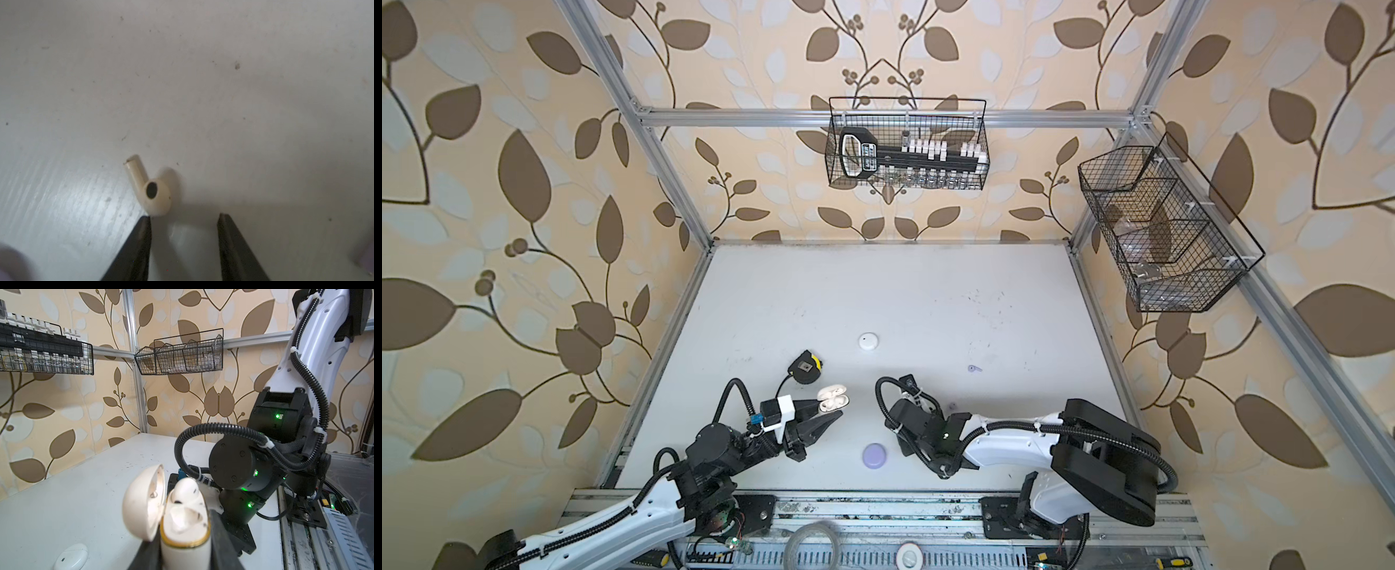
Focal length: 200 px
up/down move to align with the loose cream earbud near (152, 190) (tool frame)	up by 1 cm
